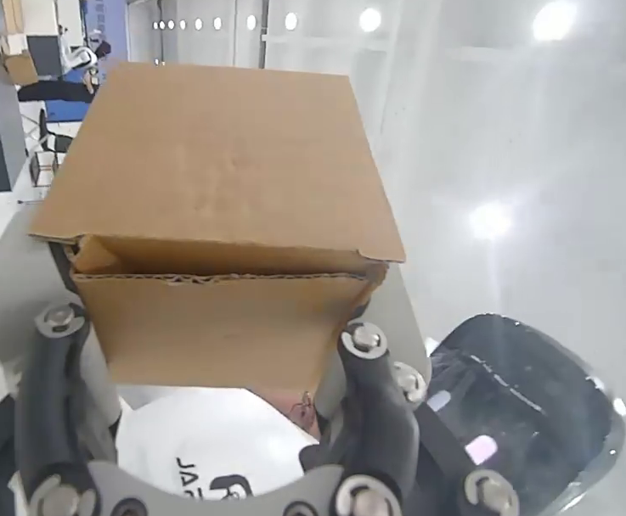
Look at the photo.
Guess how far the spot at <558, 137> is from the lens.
507.7 centimeters.
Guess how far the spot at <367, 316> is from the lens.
10.5 centimeters.
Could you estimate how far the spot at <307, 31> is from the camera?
754.0 centimeters.
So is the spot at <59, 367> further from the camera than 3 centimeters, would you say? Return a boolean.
True
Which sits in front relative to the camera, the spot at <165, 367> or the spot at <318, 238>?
The spot at <318, 238>.
